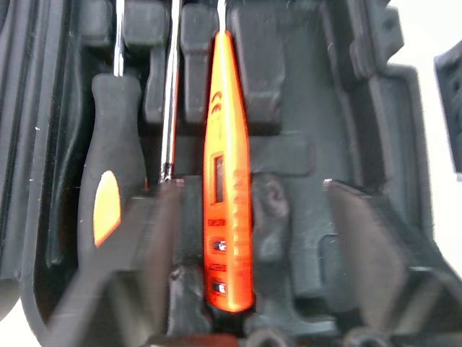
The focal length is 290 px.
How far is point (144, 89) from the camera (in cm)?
11.3
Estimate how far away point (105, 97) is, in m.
0.10
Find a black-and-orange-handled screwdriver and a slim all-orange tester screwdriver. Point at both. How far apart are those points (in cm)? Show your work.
Black-and-orange-handled screwdriver: at (112, 158), depth ~ 9.9 cm
Slim all-orange tester screwdriver: at (227, 180), depth ~ 10.0 cm
Difference across the image ~ 4.1 cm
Depth difference = 10.0 - 9.9 = 0.1 cm
Distance = sqrt(difference across the image**2 + depth difference**2) = sqrt(4.1**2 + 0.1**2) = 4.1 cm
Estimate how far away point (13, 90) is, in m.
0.10
